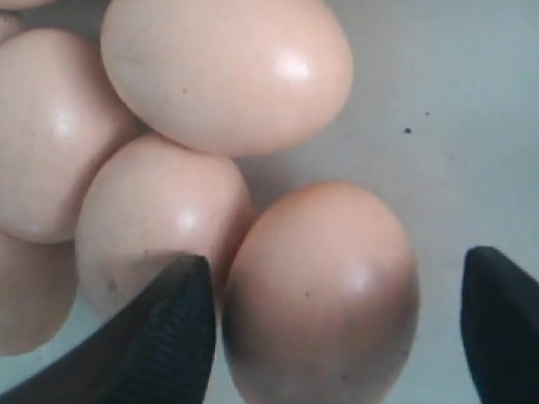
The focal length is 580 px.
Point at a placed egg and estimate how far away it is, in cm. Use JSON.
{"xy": [321, 305], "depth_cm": 10.4}
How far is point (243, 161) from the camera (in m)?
0.161
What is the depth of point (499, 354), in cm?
9.8
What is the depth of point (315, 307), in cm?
10.4
